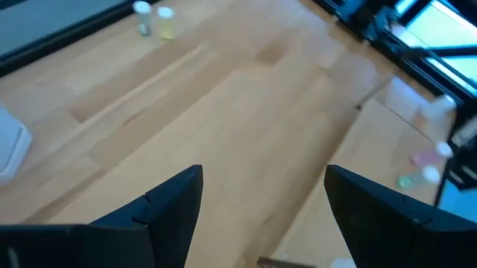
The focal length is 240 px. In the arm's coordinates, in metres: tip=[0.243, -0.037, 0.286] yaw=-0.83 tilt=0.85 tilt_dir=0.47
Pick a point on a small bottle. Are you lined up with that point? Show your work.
Small bottle: at (428, 175)
Where the gripper would land, going straight down: (189, 232)
Offset right in the picture ~ 0.353 m
Offset up in the picture ~ 0.084 m
Picture right, in the arm's axes = (cos(yaw), sin(yaw)) = (cos(-0.83), sin(-0.83)) = (0.675, -0.738)
Picture up, in the arm's axes = (-sin(yaw), cos(yaw)) = (0.738, 0.675)
Move = offset right * picture right + offset up * picture up = 0.353 * (0.675, -0.738) + 0.084 * (0.738, 0.675) = (0.300, -0.204) m
Goal = tip + move = (0.243, -0.037) + (0.300, -0.204) = (0.543, -0.241) m
Length of the move = sqrt(0.300**2 + (-0.204)**2) = 0.363 m
Lined up (within 0.02 m)? 0.363 >= 0.02, so no
